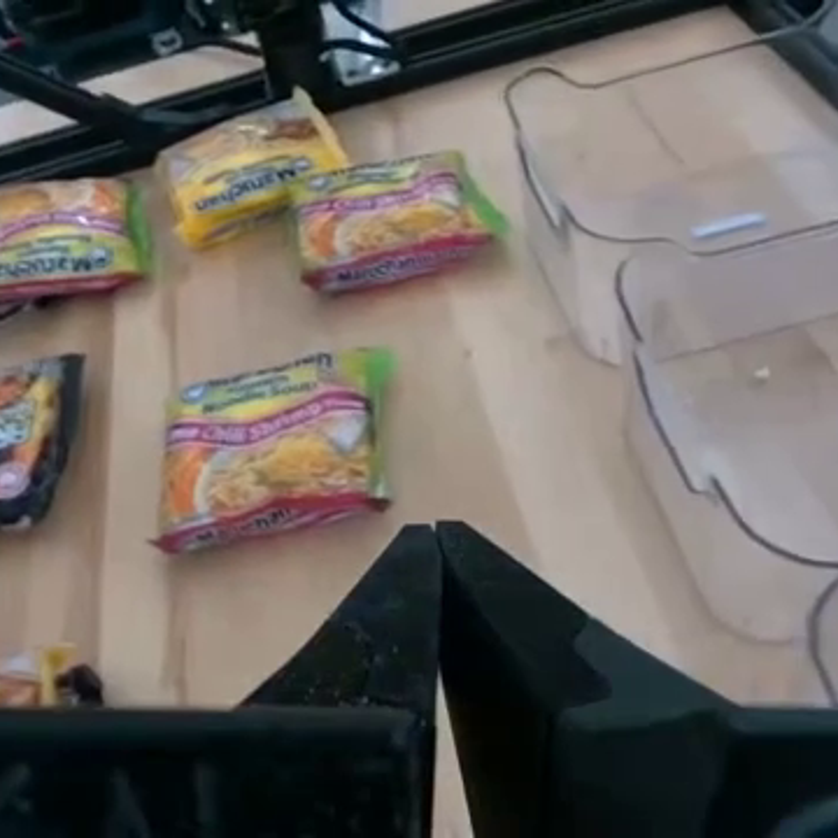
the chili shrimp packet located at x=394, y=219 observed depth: 49.6cm
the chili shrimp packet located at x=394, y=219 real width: 13.5cm
